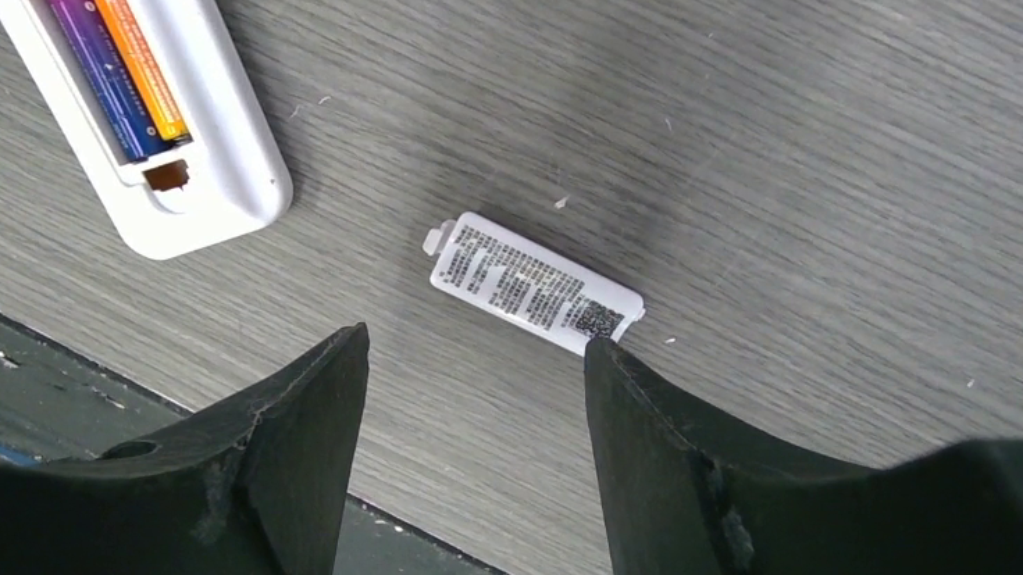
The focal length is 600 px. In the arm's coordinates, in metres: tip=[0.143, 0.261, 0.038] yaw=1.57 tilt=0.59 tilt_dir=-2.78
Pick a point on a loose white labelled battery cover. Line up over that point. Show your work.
Loose white labelled battery cover: at (534, 285)
Spot straight below the gripper: (492, 315)
Gap right in the picture: about 0.011 m
Gap up in the picture: about 0.009 m
Picture right, in the arm's axes = (cos(yaw), sin(yaw)) = (cos(1.57), sin(1.57)) = (0.001, 1.000)
Picture up, in the arm's axes = (-sin(yaw), cos(yaw)) = (-1.000, 0.001)
Move = gap right * picture right + gap up * picture up = 0.011 * (0.001, 1.000) + 0.009 * (-1.000, 0.001) = (-0.009, 0.011) m
Target = tip + move = (0.143, 0.261) + (-0.009, 0.011) = (0.134, 0.272) m
Distance to move = sqrt((-0.009)^2 + 0.011^2) = 0.014 m
Lined up before moving (within 0.02 m)? 0.014 < 0.02, so yes
